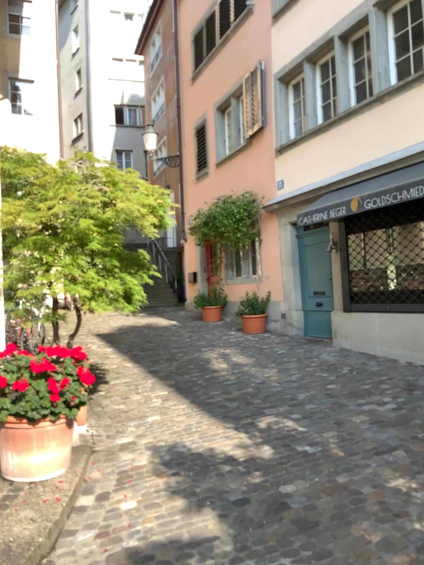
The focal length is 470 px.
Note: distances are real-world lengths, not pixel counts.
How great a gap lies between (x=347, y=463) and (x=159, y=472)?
128 cm

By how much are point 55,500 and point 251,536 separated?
1.15 metres

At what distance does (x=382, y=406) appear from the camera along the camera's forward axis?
434 cm

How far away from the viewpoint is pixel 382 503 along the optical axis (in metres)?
2.67

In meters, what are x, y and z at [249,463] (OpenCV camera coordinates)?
(0.26, 1.28, 3.29)

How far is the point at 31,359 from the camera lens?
2.95 meters

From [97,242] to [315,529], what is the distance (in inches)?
95.2

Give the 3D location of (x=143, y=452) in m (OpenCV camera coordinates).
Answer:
(-0.53, 1.31, 3.56)

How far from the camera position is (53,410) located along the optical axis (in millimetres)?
2924

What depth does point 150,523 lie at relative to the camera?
258 centimetres

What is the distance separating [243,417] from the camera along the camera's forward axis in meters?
4.29

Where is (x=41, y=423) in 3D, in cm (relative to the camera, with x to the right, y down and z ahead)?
(-107, 90, 294)

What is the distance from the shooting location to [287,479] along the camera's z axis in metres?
3.01

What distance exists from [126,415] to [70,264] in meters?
1.70

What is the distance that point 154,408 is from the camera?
15.3ft

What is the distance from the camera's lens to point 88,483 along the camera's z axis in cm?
308
